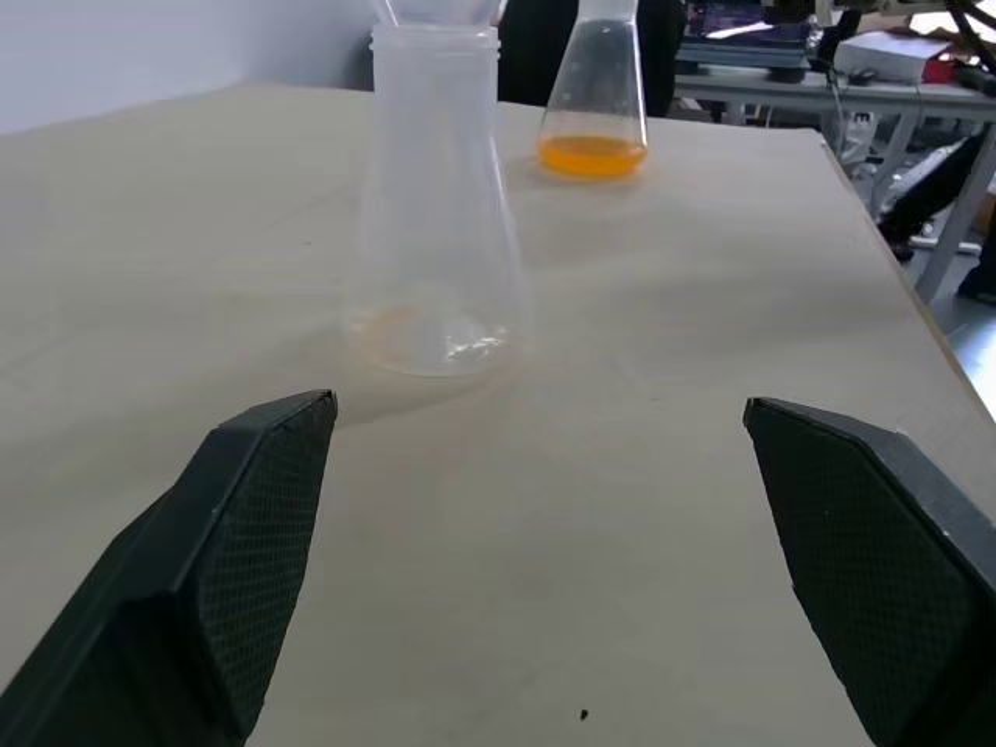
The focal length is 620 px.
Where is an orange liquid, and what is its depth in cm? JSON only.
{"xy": [596, 156], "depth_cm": 48.5}
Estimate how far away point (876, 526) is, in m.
0.07
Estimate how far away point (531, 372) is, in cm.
27.1
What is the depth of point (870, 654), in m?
0.07
